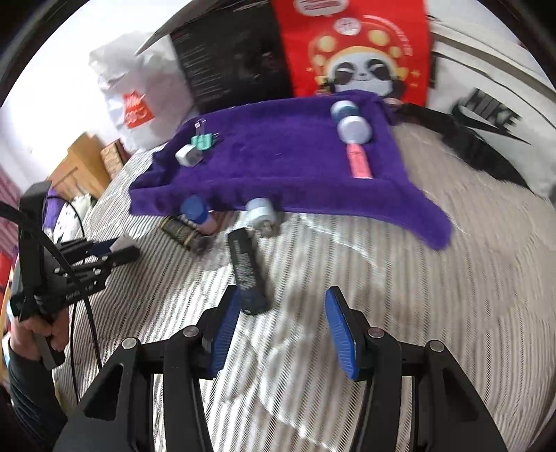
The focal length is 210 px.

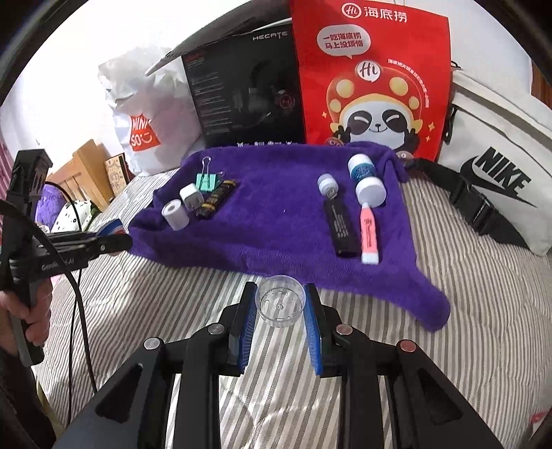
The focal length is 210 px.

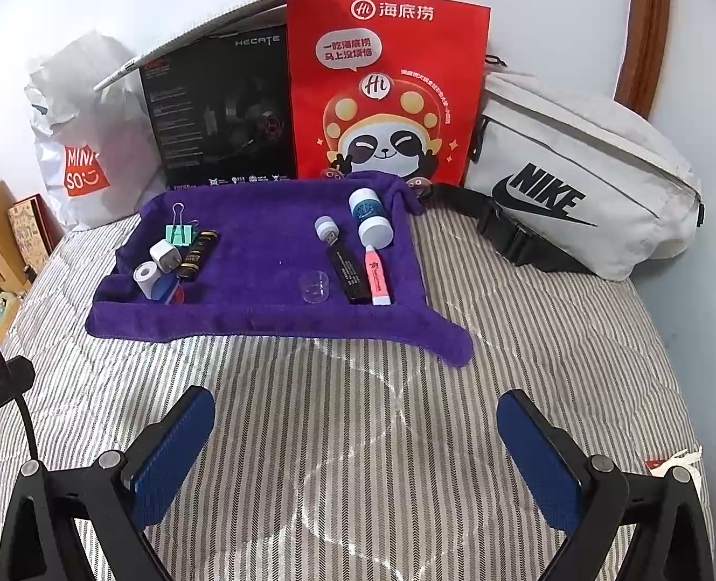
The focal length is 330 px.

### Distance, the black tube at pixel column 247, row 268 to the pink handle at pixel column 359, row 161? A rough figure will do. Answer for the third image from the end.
around 15 cm

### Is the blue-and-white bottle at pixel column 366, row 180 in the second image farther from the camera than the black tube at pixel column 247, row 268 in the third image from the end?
yes

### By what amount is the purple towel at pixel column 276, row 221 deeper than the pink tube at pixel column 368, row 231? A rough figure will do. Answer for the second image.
around 5 cm

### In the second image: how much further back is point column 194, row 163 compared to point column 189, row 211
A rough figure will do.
around 5 cm

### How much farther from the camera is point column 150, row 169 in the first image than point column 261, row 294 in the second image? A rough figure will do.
15 cm

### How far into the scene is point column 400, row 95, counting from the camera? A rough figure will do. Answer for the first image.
around 25 cm

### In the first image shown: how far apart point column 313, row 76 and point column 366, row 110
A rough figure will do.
around 10 cm

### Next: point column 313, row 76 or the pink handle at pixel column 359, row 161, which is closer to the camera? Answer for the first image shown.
the pink handle at pixel column 359, row 161

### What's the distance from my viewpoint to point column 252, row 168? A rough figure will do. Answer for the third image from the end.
around 25 cm

